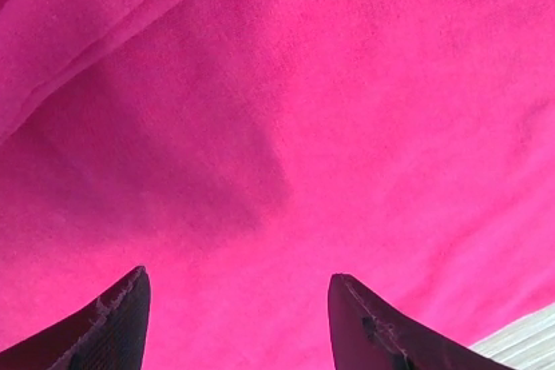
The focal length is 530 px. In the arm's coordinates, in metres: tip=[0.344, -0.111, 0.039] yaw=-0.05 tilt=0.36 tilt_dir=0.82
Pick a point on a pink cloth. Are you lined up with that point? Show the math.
Pink cloth: pixel (361, 92)
Going straight down, the gripper lands at: (224, 227)
Error right in the image: about 0.041 m
Error up in the image: about 0.042 m
Image right, in the arm's axes = (cos(yaw), sin(yaw)) = (cos(-0.05), sin(-0.05)) = (0.999, -0.050)
Image up, in the arm's axes = (-sin(yaw), cos(yaw)) = (0.050, 0.999)
Move = error right * image right + error up * image up = 0.041 * (0.999, -0.050) + 0.042 * (0.050, 0.999) = (0.043, 0.040) m
New position = tip + move = (0.344, -0.111) + (0.043, 0.040) = (0.387, -0.071) m
Length of the move = sqrt(0.043^2 + 0.040^2) = 0.059 m
Lined up (within 0.02 m)? 0.059 >= 0.02, so no
